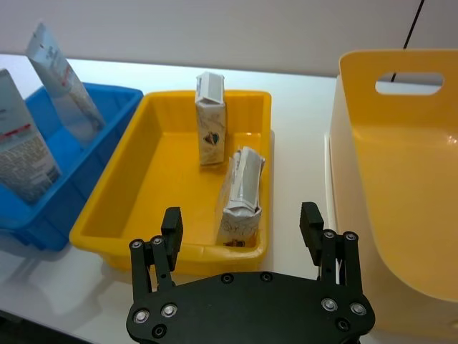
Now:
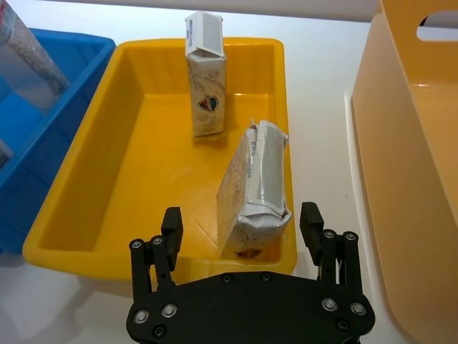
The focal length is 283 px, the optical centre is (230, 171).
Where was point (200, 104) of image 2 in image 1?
[205, 138]
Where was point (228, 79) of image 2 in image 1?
[229, 122]
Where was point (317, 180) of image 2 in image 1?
[297, 200]
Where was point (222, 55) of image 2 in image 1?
[221, 103]
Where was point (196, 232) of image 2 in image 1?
[196, 238]
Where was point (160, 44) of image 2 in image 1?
[177, 95]
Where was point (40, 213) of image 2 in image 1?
[82, 212]
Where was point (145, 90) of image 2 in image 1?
[163, 129]
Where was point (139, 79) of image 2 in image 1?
[158, 121]
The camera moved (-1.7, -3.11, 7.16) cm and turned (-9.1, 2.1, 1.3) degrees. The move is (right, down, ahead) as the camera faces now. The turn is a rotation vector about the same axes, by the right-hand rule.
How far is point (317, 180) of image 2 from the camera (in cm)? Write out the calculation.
Same point in image 1: (297, 200)
Lens distortion: small
Without the rotation = (297, 200) rotated by (9.1, -2.1, -1.3) degrees = (286, 153)
Shift in x = 286 − 317 = -31 px
Pixels from centre = 286 − 230 = 56 px
Depth = (focal length × move right − pixels from centre × move ahead) ÷ shift = (283 × (-1.7) − 56 × 7.16) ÷ (-31) = (-481.1 − 400.96) ÷ (-31) = -882.06 ÷ (-31) = 28.5 cm
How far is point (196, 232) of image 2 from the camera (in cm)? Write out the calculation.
Same point in image 1: (196, 238)
Lens distortion: small
Without the rotation = (196, 238) rotated by (9.1, -2.1, -1.3) degrees = (187, 193)
Shift in y = 193 − 232 = -39 px
Pixels from centre = 193 − 171 = 22 px
Depth = (focal length × move down − pixels from centre × move ahead) ÷ shift = (283 × (-3.11) − 22 × 7.16) ÷ (-39) = (-880.13 − 157.52) ÷ (-39) = -1037.65 ÷ (-39) = 26.6 cm
